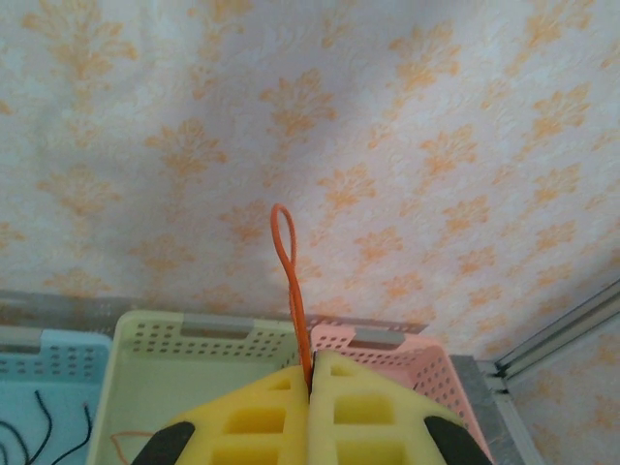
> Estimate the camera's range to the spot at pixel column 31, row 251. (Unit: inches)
That's 13.3 inches.
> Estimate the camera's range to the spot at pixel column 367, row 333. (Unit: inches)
That's 20.0 inches.
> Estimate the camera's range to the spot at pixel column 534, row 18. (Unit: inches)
That's 10.2 inches.
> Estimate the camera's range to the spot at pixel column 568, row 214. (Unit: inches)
That's 16.7 inches.
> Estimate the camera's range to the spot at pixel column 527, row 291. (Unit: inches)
That's 21.3 inches.
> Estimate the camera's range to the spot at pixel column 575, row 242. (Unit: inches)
That's 18.4 inches.
